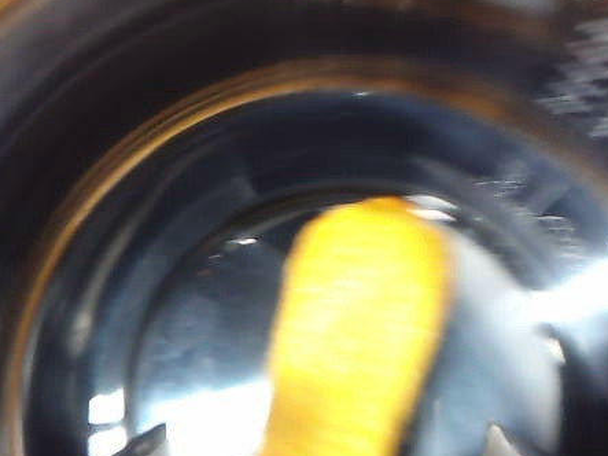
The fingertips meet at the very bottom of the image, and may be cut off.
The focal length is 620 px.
Relative to the gripper's current aim, how far over and up or down is the corn located at <339, 419>? I need it in m. Just the number. Use signs: + is left and down.
-0.002, -0.004
Can you tell how far the corn located at <339, 419> is from the camera? I need it in m. Just the number.
0.134
